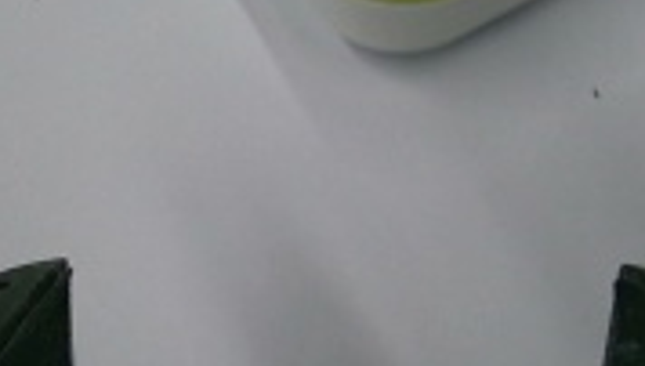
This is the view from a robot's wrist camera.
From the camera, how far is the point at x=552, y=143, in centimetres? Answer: 17.4 cm
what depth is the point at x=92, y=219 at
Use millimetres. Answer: 176 mm
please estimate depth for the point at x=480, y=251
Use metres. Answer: 0.166 m
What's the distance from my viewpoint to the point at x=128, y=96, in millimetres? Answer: 187 mm
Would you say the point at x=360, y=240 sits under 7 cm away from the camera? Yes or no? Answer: No
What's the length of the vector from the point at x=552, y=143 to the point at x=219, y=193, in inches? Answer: 2.9 in
